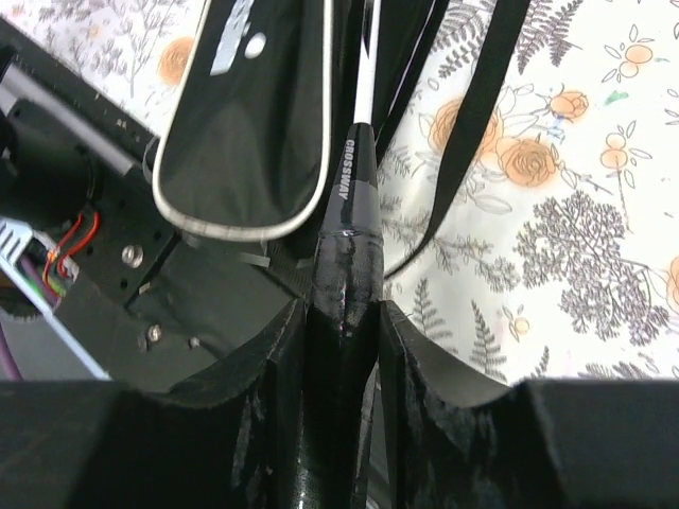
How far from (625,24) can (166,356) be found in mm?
335

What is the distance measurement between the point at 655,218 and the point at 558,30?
0.395 ft

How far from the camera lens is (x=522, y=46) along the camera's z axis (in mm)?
242

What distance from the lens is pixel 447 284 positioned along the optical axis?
232 millimetres

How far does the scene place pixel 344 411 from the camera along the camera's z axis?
0.12 meters

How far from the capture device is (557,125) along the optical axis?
229 mm

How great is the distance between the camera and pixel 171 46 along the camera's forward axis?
12.30 inches

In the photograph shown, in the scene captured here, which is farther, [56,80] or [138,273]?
[56,80]

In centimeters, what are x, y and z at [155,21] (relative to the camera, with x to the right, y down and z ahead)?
(-14.7, -18.5, 32.1)

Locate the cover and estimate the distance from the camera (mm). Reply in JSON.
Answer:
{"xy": [249, 127], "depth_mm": 192}

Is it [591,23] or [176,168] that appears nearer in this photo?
[176,168]

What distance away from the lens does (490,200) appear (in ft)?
0.76

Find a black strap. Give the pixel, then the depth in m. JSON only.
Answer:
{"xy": [483, 127], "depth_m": 0.240}

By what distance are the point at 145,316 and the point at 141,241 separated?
2.02 inches

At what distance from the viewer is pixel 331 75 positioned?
185 mm

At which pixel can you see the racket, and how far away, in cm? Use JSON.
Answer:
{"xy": [355, 180], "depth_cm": 14.4}

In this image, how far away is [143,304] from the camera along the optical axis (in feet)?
0.91

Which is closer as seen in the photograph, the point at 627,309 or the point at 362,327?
the point at 362,327

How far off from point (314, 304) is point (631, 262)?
17.3cm

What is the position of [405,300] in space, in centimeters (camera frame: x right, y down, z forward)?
(3.5, 2.4, 23.6)
